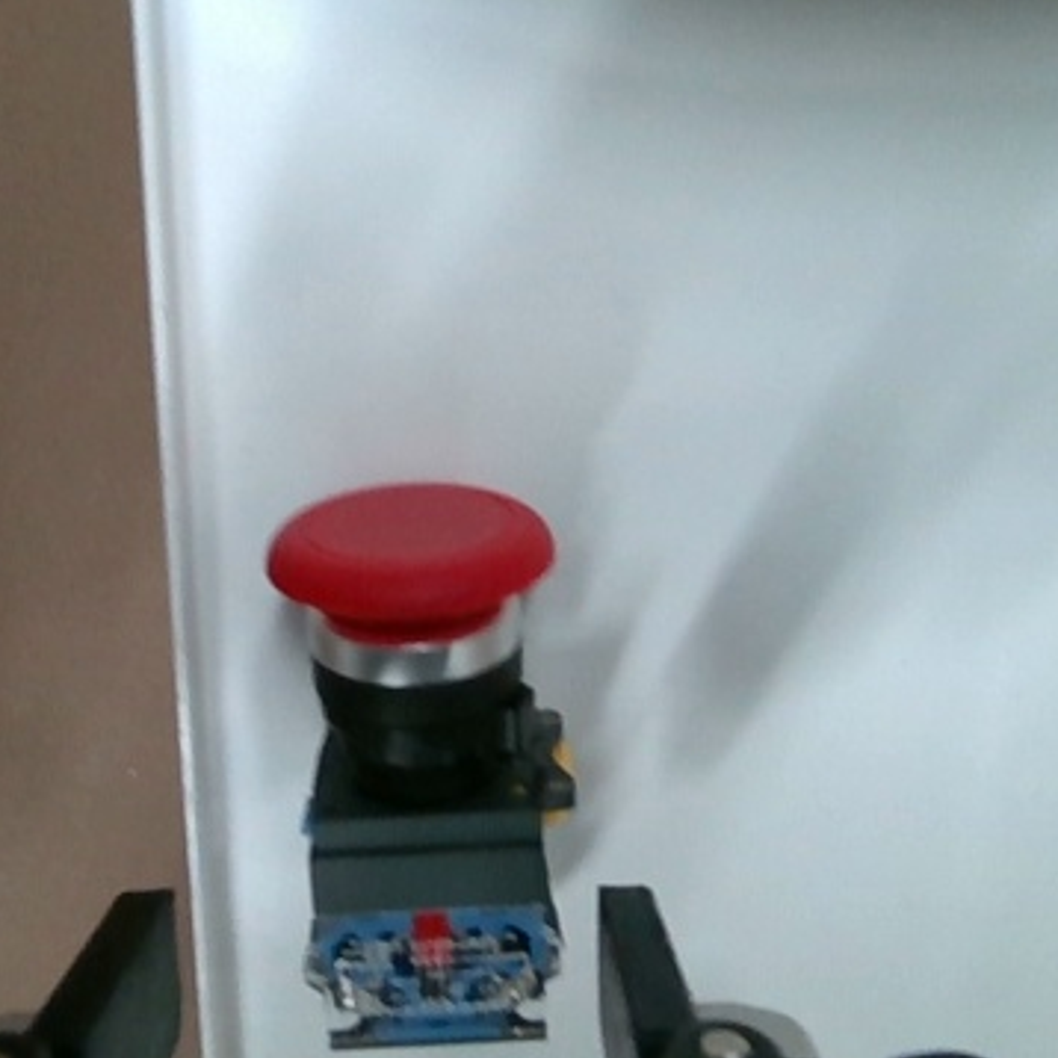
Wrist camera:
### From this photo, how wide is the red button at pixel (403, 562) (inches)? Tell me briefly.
I'd estimate 1.9in.

